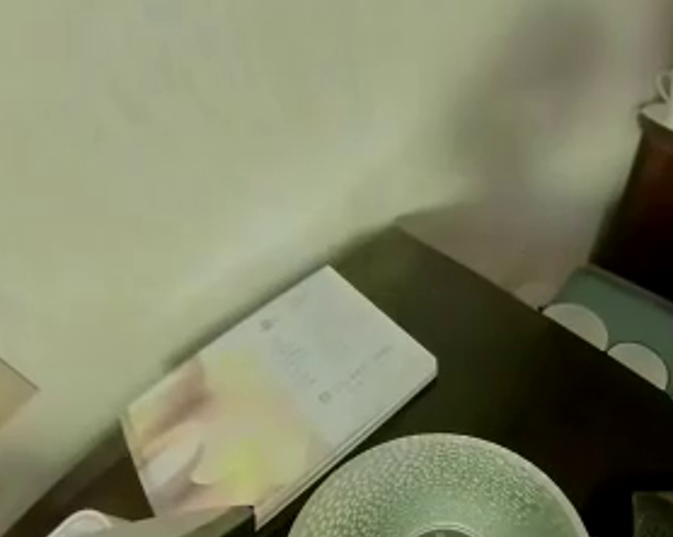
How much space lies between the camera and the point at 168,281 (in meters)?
0.24

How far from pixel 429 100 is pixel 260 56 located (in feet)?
0.48

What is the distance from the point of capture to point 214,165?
22.5cm

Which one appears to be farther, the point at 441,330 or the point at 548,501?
the point at 441,330

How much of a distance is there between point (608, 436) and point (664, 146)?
709 mm

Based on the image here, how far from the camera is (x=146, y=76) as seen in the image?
183mm

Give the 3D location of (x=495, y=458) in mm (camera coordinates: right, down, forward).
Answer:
(39, 50, 81)

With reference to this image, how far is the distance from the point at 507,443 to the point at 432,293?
119 mm

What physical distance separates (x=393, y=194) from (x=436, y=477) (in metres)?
0.26

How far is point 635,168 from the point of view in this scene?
639 millimetres

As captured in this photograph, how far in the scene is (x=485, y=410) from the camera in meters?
0.18

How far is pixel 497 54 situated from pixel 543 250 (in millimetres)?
386

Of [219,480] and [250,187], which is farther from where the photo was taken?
[250,187]

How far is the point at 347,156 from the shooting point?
0.900 ft

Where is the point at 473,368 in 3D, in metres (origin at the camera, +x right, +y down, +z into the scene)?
(0.080, 0.060, 0.201)

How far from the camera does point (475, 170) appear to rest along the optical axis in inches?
14.40

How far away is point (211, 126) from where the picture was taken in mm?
215

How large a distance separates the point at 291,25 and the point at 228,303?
0.608 feet

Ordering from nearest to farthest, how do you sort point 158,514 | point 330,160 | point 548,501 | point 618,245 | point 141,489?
point 548,501
point 158,514
point 141,489
point 330,160
point 618,245

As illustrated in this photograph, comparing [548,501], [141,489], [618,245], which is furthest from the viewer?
[618,245]

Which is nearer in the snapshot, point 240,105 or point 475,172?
point 240,105

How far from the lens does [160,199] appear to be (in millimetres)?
216

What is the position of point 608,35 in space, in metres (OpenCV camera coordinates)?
(0.354, -0.353, 0.387)
